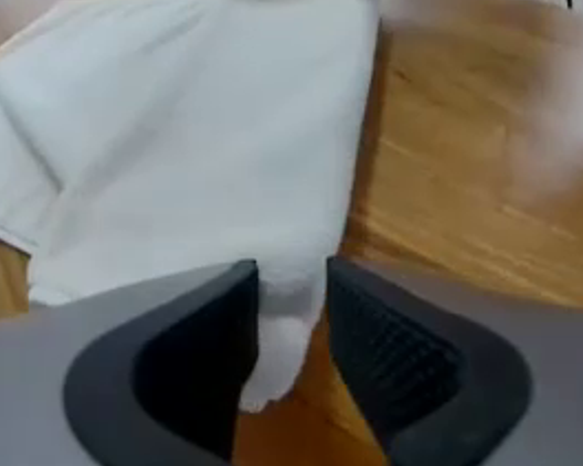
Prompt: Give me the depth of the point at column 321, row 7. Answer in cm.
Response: 19.5 cm

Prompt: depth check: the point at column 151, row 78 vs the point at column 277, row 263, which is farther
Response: The point at column 151, row 78

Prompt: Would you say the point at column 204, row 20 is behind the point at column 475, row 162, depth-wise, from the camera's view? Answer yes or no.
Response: Yes

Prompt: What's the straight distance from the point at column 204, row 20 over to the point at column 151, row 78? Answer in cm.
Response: 7.1 cm

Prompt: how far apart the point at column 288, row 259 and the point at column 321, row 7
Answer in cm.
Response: 17.7 cm

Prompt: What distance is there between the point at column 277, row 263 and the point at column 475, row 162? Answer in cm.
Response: 11.2 cm

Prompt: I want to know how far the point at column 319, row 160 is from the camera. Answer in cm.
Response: 15.4 cm

